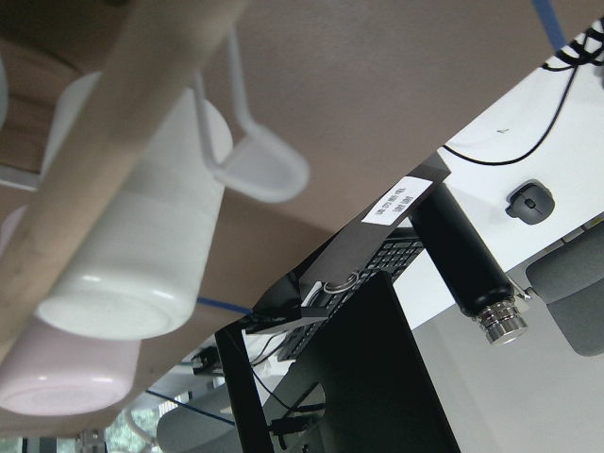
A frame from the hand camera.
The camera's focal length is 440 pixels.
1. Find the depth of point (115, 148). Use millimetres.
83 millimetres
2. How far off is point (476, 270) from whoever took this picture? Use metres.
0.541 metres
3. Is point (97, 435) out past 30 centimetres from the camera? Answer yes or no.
yes
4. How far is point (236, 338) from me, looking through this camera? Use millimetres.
648 millimetres
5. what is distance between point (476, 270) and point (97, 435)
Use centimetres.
60.9 centimetres
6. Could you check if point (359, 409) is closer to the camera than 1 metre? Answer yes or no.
yes
